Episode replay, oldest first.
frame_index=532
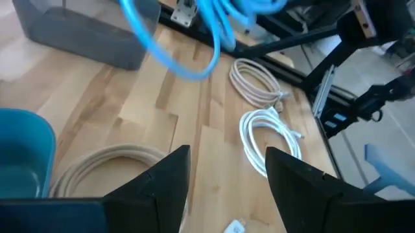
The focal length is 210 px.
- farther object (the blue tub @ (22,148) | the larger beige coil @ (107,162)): larger beige coil
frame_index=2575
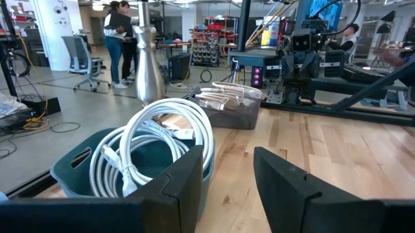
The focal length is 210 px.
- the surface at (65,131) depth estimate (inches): 83.8
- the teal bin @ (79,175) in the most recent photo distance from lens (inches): 10.4
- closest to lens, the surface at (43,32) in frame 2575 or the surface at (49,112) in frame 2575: surface at (49,112) in frame 2575
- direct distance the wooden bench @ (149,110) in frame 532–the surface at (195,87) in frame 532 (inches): 4.8
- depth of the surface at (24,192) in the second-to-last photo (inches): 8.0
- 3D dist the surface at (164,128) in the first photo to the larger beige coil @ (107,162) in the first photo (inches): 3.9
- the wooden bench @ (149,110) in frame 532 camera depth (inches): 13.3
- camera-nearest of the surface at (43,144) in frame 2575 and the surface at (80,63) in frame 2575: surface at (43,144) in frame 2575
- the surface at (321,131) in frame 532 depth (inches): 21.2
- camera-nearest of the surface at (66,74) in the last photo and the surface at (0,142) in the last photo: surface at (0,142) in the last photo
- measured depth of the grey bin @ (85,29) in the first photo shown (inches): 12.3
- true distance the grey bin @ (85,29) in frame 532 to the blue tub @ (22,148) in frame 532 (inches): 7.8
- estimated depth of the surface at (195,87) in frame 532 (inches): 16.8
